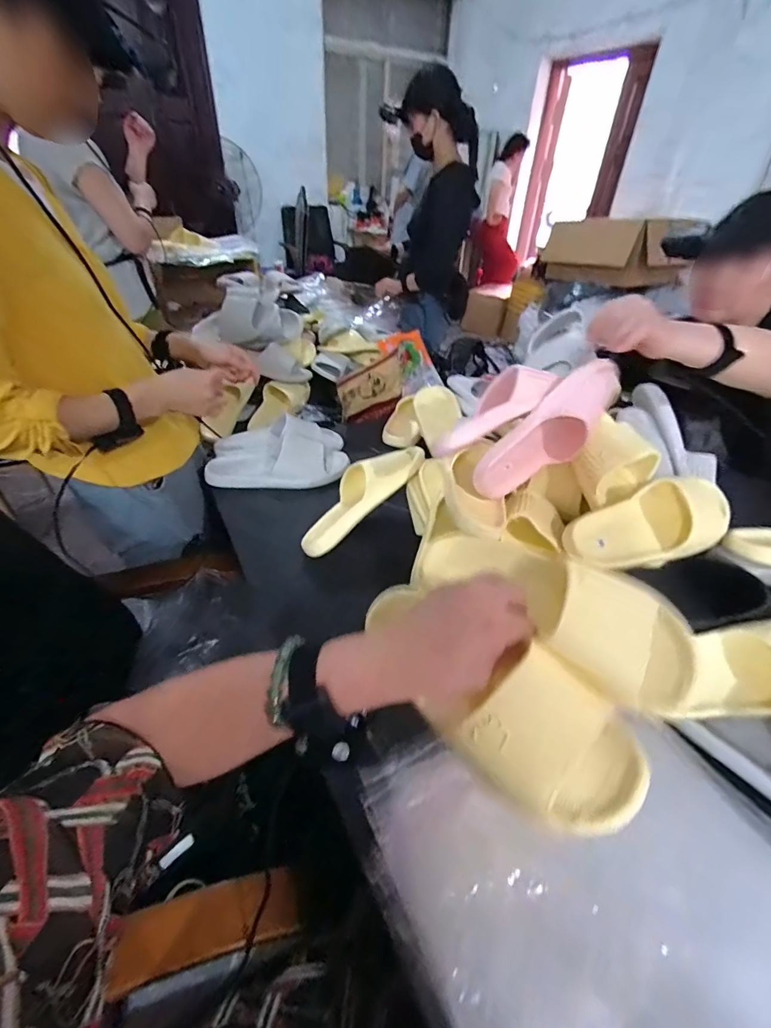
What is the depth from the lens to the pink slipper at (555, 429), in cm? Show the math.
Edges: (482, 496), (616, 367)
Real size parallel to the image plane ≈ 24.6 cm
Size in the image = sqrt((616 - 482)^2 + (496 - 367)^2) = 186 px
Focal length ≈ 430 px
Depth = focal length * real size / size in the image = 430 * 24.6 / 186 = 56.9 cm
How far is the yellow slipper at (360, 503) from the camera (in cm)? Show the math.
Edges: (301, 548), (417, 446)
Real size parallel to the image plane ≈ 24.9 cm
Size in the image = sqrt((417 - 301)^2 + (548 - 446)^2) = 154 px
Depth = focal length * real size / size in the image = 430 * 24.9 / 154 = 69.5 cm
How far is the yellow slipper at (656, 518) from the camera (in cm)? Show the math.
Edges: (565, 551), (727, 501)
Real size parallel to the image plane ≈ 22.4 cm
Size in the image = sqrt((727 - 565)^2 + (551 - 501)^2) = 170 px
Depth = focal length * real size / size in the image = 430 * 22.4 / 170 = 56.7 cm
